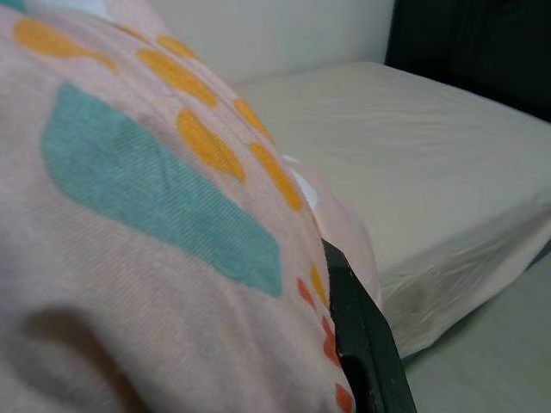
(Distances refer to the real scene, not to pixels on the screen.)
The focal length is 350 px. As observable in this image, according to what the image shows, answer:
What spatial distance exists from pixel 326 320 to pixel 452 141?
0.823m

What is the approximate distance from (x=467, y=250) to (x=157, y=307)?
1.983 ft

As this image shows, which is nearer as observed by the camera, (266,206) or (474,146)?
(266,206)

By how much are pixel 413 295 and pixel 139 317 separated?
0.525 meters

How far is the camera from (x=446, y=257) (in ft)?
1.744

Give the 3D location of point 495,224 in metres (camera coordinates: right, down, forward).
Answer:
(0.378, 0.038, 0.595)

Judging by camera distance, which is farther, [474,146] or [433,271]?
[474,146]

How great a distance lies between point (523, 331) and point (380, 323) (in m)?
1.033

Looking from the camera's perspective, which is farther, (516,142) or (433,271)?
(516,142)

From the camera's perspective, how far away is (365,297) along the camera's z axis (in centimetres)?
7.8

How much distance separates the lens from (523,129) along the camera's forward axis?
0.821 m

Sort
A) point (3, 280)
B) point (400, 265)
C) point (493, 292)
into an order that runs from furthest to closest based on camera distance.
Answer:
point (493, 292) > point (400, 265) > point (3, 280)

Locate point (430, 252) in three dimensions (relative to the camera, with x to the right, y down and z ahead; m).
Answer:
(0.232, 0.074, 0.520)

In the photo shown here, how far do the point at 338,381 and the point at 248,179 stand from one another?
1.58 inches

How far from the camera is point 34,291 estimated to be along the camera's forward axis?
52 millimetres

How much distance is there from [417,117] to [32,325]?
93.4 cm

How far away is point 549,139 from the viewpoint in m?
0.789

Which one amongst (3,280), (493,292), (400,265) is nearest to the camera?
(3,280)

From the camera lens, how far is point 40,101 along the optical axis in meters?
0.059

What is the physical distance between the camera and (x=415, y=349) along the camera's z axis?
605mm

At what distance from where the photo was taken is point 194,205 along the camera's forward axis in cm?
5.8

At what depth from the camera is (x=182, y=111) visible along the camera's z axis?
0.067 m

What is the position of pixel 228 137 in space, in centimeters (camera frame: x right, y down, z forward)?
(-1.0, -1.3, 7.1)
